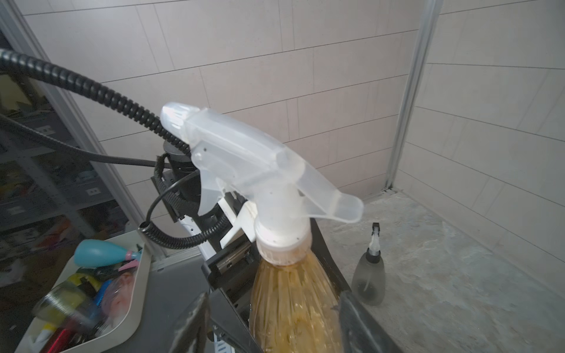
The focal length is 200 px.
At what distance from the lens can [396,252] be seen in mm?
649

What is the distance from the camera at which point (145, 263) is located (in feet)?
2.210

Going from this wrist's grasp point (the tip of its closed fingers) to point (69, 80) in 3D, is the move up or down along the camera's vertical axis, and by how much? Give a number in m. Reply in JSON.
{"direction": "up", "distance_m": 0.104}

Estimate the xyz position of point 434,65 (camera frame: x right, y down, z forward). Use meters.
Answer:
(0.523, -0.371, 0.644)

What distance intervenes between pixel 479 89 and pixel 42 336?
4.342 ft

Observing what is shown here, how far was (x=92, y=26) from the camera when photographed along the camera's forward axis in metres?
0.422

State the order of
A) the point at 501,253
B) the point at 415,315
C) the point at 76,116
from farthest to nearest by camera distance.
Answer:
1. the point at 501,253
2. the point at 415,315
3. the point at 76,116

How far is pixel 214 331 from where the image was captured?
0.154 metres

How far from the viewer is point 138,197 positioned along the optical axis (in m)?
0.624

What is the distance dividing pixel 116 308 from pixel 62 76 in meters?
0.680

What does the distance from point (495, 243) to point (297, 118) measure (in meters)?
0.714

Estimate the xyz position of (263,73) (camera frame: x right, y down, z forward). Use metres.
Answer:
(-0.029, -0.306, 0.568)

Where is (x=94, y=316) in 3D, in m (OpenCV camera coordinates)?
(-0.483, 0.323, 0.532)

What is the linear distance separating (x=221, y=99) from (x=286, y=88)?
200 millimetres

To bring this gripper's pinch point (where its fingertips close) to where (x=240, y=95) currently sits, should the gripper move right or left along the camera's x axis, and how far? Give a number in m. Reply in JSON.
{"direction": "left", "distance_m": 0.098}

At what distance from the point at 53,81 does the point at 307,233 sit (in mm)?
154

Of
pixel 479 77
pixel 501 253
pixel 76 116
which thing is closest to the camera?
pixel 76 116

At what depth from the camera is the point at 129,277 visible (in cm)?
62.9

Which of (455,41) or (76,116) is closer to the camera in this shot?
(76,116)

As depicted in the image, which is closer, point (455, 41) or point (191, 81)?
point (191, 81)

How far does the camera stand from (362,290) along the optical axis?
1.750 feet

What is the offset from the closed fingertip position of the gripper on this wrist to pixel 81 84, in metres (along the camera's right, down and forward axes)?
(-0.106, -0.103, 0.013)

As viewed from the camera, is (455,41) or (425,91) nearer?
(455,41)

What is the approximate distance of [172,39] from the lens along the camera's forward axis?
1.551ft

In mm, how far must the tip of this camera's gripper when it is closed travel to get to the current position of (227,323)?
78

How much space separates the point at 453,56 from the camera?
58.9 centimetres

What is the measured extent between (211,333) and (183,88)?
53.8cm
